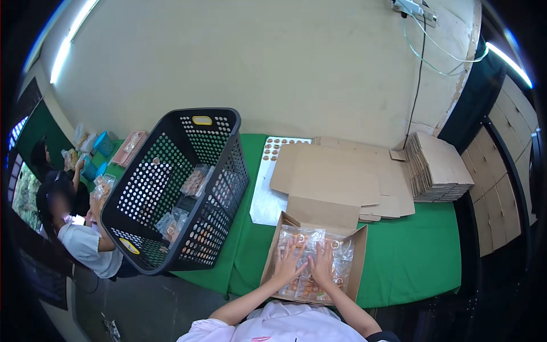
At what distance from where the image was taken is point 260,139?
3.137 ft

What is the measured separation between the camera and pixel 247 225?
689mm

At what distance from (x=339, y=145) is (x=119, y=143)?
1925 millimetres

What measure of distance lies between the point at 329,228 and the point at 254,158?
0.50 m

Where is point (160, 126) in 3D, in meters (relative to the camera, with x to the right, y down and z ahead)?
(-0.507, -0.205, 0.624)

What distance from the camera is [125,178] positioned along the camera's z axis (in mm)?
498

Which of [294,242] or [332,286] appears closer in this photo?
[332,286]

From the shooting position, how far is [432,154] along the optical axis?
1210 mm

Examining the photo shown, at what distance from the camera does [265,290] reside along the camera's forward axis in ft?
1.43

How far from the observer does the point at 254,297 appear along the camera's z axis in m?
0.41

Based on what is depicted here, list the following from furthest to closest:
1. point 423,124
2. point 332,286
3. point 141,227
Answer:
point 423,124, point 141,227, point 332,286

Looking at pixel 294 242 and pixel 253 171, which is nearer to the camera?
pixel 294 242

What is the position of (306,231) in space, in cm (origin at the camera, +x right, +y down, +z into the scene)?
(11.4, 22.0, 63.1)

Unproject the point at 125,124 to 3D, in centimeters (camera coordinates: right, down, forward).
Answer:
(-142.9, -46.2, 113.8)

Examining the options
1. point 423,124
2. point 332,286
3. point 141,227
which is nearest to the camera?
point 332,286

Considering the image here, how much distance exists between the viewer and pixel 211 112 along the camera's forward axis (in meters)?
0.58

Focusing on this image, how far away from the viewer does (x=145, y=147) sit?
1.875 ft

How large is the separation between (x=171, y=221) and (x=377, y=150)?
1105 millimetres

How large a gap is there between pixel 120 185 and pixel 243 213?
541 mm

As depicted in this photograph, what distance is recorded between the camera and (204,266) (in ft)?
1.87

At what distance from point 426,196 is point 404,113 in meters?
0.44

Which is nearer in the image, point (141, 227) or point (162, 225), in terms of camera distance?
point (141, 227)

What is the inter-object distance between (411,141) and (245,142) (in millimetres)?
932
